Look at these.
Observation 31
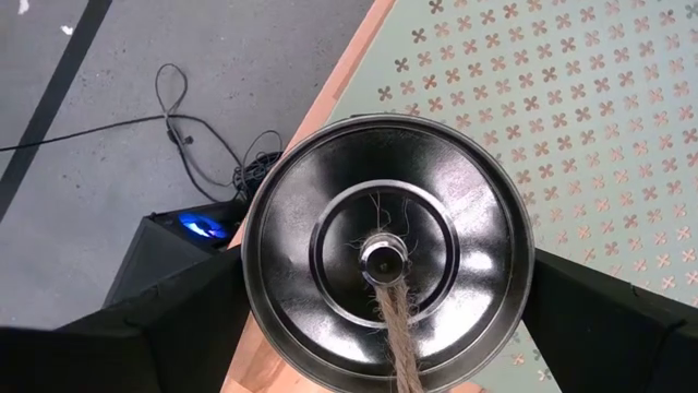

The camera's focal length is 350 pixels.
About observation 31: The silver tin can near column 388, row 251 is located 2.2 cm from the end effector's fingertips.
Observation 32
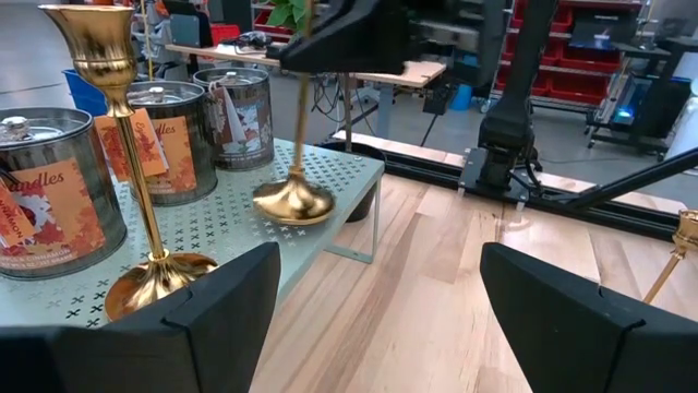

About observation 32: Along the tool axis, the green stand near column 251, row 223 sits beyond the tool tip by 17.3 cm.
